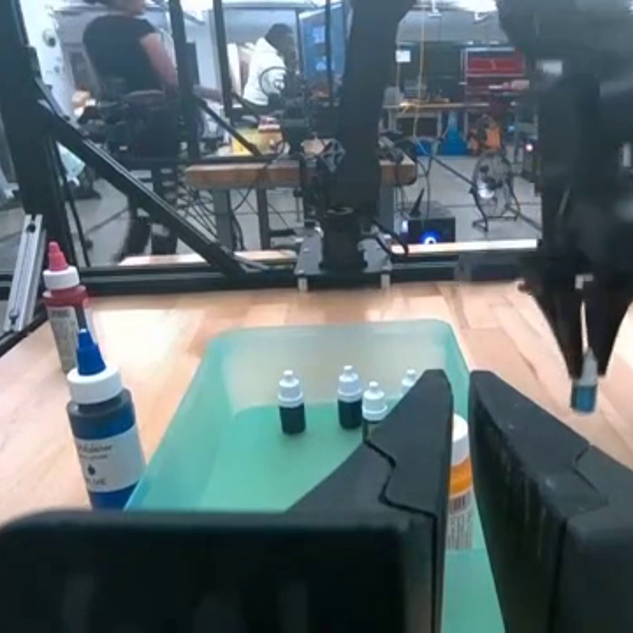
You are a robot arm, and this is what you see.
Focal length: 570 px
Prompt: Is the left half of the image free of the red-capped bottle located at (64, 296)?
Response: No

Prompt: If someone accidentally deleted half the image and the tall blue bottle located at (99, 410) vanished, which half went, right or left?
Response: Left

